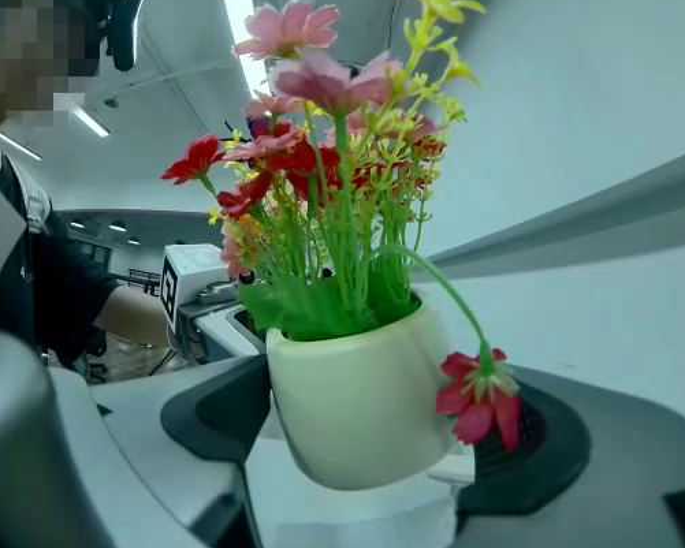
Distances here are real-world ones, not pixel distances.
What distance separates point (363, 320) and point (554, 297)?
0.890 m

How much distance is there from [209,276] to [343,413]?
0.183 m

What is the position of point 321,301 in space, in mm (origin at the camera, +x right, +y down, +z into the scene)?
(-8, 11, 83)

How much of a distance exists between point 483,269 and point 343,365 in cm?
120.5

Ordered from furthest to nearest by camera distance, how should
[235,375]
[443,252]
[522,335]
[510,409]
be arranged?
[443,252]
[522,335]
[235,375]
[510,409]

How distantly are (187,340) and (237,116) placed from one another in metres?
3.544

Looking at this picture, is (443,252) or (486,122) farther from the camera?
(443,252)

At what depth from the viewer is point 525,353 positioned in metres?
0.637

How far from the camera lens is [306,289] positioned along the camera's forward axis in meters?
0.083

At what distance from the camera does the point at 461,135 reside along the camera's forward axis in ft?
3.085

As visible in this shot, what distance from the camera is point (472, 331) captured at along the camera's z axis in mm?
1028

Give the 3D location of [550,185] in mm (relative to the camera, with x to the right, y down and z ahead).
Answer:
(656, -278, 431)

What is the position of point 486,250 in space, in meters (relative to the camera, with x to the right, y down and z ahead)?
(0.783, -0.121, 0.967)

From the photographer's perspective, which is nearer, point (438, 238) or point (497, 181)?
point (497, 181)

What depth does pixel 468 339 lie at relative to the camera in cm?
105.8

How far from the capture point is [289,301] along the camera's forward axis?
0.084m

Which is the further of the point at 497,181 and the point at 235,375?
the point at 497,181

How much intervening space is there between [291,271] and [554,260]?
0.928m

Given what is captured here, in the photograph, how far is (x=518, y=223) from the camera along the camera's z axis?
58.7 cm

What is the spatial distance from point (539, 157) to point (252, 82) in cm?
212.4

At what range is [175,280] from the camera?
16.5 cm

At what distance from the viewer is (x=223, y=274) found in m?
0.198

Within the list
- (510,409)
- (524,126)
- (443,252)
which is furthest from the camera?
(443,252)
